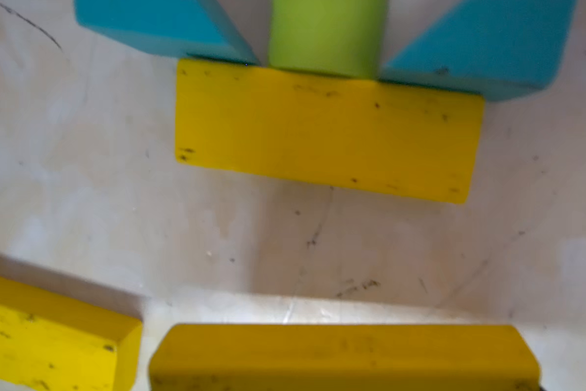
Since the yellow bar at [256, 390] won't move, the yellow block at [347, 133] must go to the left in the image to meet it.
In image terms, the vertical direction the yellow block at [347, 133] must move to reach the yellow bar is down.
